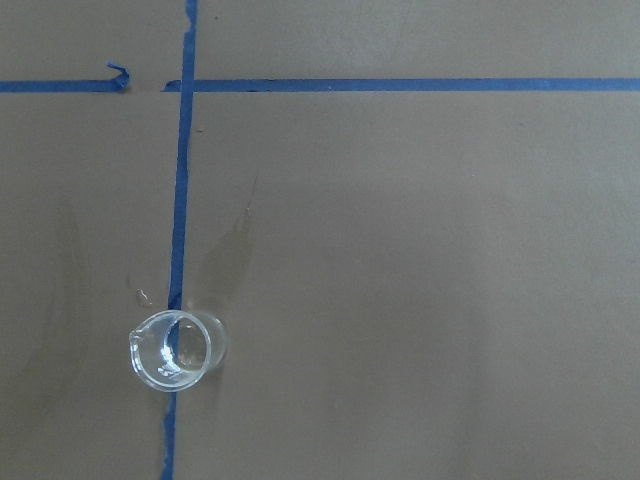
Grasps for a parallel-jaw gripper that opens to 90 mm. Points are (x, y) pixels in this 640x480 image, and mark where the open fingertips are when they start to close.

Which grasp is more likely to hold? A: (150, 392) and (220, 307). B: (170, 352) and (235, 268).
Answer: A

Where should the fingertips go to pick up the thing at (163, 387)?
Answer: [[164, 295], [197, 398]]

